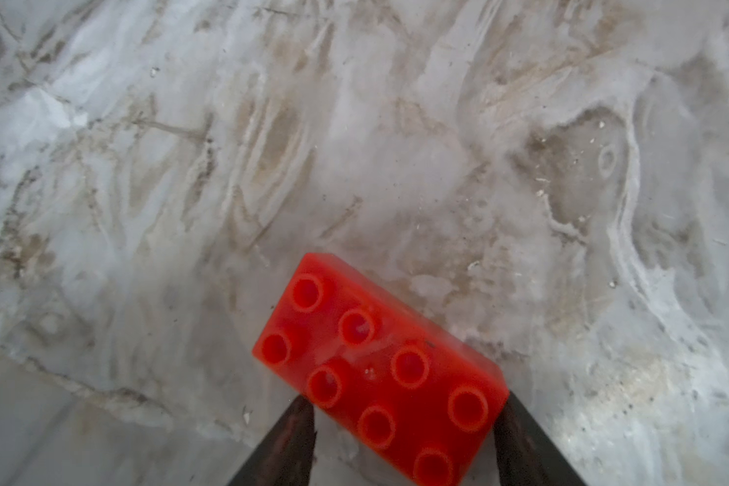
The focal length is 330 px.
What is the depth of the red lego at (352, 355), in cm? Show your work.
Physical span ≈ 6.1 cm
Opposite edges: (277, 304), (481, 442)
Span in pixels = √((481 - 277)² + (442 - 304)²) = 246 px
Depth = focal length × physical span / span in pixels = 330 × 6.1 / 246 = 8.2 cm
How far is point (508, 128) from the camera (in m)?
0.106
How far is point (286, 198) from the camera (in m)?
0.115
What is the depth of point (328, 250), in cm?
11.1
